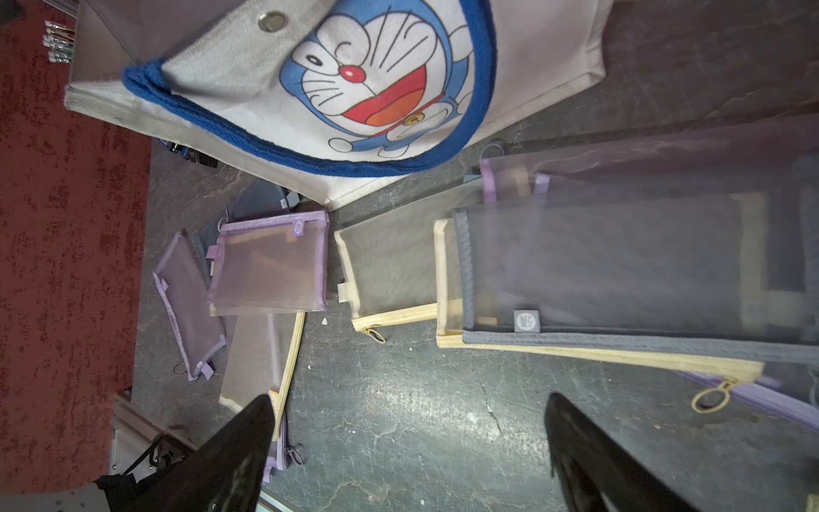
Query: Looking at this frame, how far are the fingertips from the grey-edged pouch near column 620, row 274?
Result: approx 23.4 centimetres
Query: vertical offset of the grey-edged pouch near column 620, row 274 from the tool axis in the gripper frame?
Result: down: 3.6 centimetres
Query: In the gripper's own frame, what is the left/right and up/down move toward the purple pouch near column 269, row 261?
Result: left: 19.1 centimetres; down: 10.3 centimetres
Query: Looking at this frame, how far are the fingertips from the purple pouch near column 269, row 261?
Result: approx 36.1 centimetres
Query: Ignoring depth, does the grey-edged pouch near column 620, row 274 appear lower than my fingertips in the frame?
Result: no
